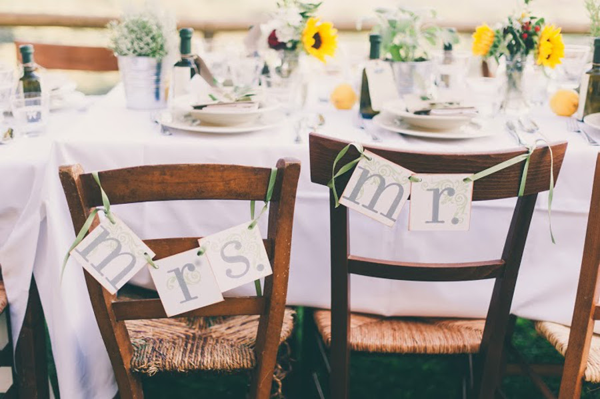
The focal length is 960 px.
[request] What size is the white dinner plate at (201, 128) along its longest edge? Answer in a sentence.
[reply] The physical length of the white dinner plate at (201, 128) comes to roughly 0.3 meters.
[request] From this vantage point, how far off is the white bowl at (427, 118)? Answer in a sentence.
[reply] The distance between the lens and the white bowl at (427, 118) is 2.4 meters.
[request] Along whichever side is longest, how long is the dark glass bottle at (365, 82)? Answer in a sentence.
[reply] The maximum extent of the dark glass bottle at (365, 82) is roughly 0.2 meters.
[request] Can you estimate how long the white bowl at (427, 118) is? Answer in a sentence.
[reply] Based on the photo, the length of the white bowl at (427, 118) is estimated at 0.2 meters.
